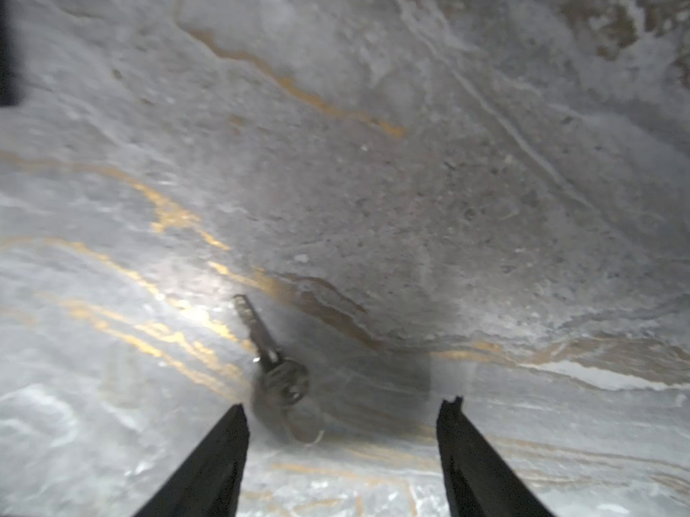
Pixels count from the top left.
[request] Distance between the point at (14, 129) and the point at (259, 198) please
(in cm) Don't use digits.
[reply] Seven centimetres.
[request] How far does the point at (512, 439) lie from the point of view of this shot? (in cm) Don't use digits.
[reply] Eleven centimetres.
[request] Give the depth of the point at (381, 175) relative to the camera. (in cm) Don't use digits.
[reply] Nine centimetres.
